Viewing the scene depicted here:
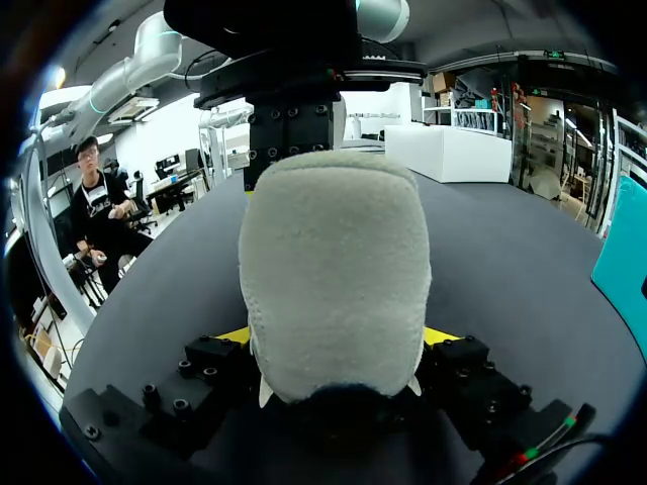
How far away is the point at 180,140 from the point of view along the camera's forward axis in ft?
11.627

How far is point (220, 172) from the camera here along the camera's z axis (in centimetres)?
179.6

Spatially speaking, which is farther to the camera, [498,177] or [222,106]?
[222,106]

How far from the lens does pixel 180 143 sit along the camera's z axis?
3.585 metres

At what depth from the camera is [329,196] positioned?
0.177 ft

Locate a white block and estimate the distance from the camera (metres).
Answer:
[445,153], 0.423 metres

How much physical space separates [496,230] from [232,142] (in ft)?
15.849

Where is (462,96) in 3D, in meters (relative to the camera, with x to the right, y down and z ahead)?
(2.161, -2.640, 2.484)

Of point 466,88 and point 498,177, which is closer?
point 498,177

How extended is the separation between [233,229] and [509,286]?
384 millimetres

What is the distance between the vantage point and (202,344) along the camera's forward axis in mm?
67

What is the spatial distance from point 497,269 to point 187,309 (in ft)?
1.072

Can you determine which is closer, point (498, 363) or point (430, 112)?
point (498, 363)

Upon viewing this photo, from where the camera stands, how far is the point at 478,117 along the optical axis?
2386 mm

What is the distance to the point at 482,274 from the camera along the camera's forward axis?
0.179 meters

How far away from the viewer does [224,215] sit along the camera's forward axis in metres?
0.388

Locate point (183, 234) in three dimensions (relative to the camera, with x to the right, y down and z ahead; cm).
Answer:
(-29.8, -2.7, 33.1)

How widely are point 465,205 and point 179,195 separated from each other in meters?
2.016
